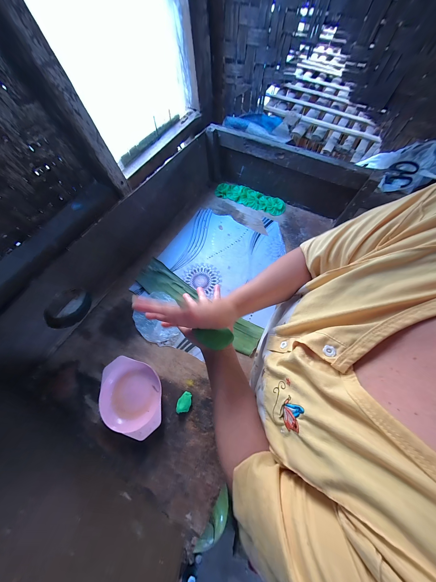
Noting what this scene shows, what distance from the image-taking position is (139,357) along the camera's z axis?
0.50 m

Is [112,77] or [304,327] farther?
[112,77]

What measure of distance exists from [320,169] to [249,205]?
245 mm

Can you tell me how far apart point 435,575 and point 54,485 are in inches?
19.05

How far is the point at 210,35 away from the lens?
1.826 feet

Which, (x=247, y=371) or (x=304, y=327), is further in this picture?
(x=247, y=371)

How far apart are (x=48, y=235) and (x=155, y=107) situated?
2.483 feet

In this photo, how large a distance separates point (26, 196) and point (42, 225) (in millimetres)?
74

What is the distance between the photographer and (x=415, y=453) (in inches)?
4.65

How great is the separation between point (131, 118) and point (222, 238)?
32.30 inches

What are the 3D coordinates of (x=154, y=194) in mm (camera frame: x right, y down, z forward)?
(-197, -301, 572)

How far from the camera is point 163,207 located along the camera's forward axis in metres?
0.62

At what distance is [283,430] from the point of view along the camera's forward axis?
205 mm

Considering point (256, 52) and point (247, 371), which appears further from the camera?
point (256, 52)

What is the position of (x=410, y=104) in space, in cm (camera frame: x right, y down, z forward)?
(49.6, -47.9, 47.1)

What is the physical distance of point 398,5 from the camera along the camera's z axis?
1.230 feet

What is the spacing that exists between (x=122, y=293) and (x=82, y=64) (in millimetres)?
952

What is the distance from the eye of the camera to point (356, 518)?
0.399ft

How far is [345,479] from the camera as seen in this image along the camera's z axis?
0.13 m

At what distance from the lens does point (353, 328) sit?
0.20 meters

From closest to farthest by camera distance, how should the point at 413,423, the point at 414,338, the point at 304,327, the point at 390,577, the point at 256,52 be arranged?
the point at 390,577 < the point at 413,423 < the point at 414,338 < the point at 304,327 < the point at 256,52

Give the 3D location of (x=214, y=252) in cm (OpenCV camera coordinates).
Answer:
(-1.2, -13.2, 63.1)

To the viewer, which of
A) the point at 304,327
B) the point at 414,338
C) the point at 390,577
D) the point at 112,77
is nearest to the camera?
the point at 390,577
